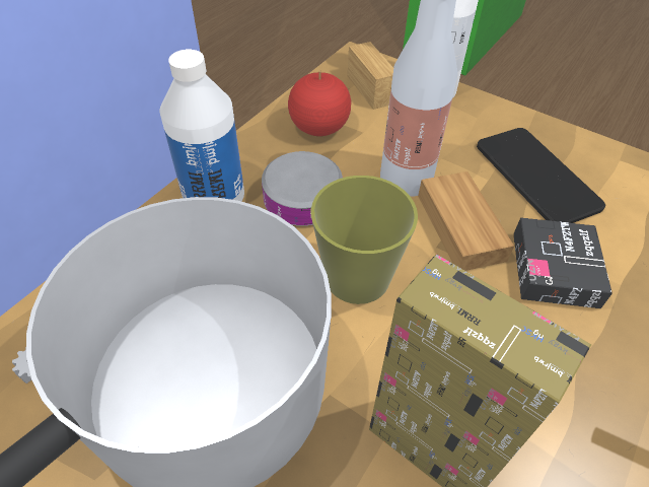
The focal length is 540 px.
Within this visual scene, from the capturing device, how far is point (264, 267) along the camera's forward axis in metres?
0.472

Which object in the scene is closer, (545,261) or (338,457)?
(338,457)

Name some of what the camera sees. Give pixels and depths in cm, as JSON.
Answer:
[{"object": "bottle", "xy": [201, 131], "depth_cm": 48.3}, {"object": "can", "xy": [296, 185], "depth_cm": 55.1}, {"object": "block", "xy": [464, 221], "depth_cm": 53.3}, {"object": "pot", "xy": [179, 347], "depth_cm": 46.5}]

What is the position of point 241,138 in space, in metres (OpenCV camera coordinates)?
(-0.100, -0.127, 0.651)

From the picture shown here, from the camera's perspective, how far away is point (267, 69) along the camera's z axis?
1820 mm

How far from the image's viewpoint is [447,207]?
0.545m

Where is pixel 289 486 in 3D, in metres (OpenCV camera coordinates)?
(-0.026, 0.180, 0.397)

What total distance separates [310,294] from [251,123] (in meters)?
0.315

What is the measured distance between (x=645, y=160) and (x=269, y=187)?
1.467ft

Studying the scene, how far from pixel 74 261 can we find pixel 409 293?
0.253m

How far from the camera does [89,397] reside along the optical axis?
431 millimetres

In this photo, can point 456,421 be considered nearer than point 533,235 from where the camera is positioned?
Yes

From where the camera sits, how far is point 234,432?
30.7cm

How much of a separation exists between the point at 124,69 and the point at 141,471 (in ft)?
2.462

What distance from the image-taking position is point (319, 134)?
0.632 m

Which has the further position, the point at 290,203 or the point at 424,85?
the point at 290,203

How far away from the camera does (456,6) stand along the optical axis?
0.605 m

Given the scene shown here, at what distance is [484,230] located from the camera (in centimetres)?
52.5
